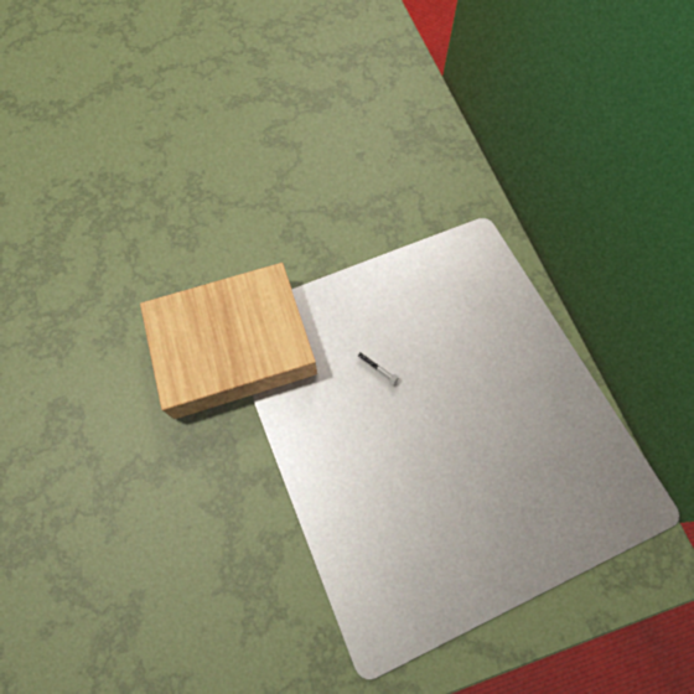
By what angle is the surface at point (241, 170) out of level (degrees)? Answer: 0
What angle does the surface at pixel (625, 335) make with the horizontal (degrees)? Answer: 90
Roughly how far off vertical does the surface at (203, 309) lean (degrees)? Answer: 90
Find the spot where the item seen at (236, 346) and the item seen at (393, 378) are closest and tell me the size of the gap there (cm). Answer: 4.2
